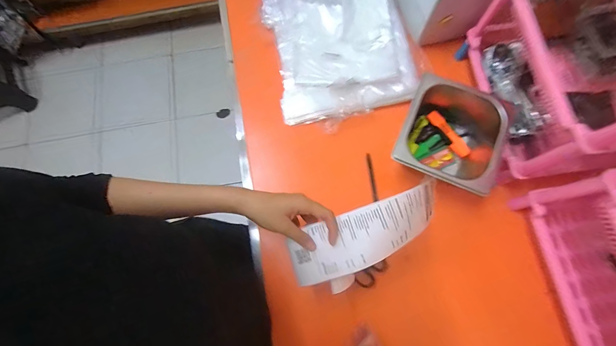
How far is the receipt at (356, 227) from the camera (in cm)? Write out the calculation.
Edge pixels: (291, 263), (432, 208)
Real size ~ 21.3 cm
Size in the image = sqrt((432 - 291)**2 + (263 - 208)**2) = 151 px
Focal length ~ 300 px
Depth = focal length * real size / size in the image = 300 * 21.3 / 151 = 42.3 cm
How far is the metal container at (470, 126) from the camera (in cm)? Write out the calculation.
Edge pixels: (407, 114), (502, 152)
Real size ~ 18.6 cm
Size in the image = sqrt((502 - 407)**2 + (152 - 114)**2) = 102 px
Depth = focal length * real size / size in the image = 300 * 18.6 / 102 = 54.7 cm
